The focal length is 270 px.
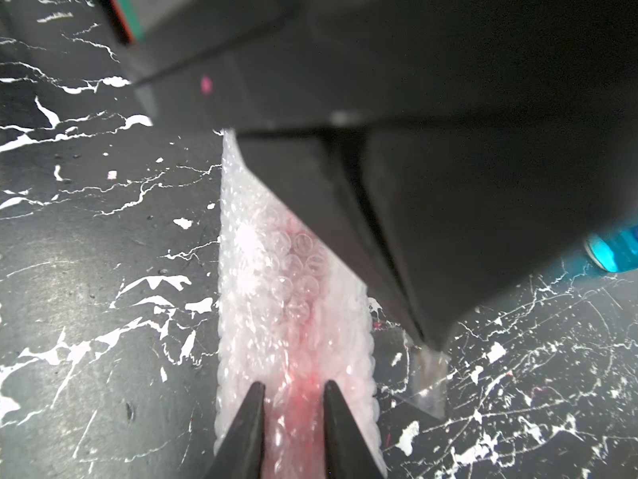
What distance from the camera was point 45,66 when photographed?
5.95 inches

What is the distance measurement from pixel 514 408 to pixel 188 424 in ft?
0.72

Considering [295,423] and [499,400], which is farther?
[499,400]

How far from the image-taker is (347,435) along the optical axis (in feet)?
0.23

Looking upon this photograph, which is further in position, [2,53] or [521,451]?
[521,451]

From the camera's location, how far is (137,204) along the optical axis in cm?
14.6

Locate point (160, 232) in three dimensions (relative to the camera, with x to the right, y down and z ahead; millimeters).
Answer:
(-91, -4, 146)

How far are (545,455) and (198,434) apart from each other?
9.25 inches

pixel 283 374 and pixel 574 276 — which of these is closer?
pixel 283 374

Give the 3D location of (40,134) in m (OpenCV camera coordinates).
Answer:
(-0.157, -0.055, 0.137)

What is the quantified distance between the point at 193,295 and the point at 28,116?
0.14 meters

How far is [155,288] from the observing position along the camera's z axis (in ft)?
0.44

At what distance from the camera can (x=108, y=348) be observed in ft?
0.39

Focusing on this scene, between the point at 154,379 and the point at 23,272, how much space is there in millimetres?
78

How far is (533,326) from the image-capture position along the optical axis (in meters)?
0.24

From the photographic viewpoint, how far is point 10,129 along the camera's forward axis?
132mm

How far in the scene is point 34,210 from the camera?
0.12m
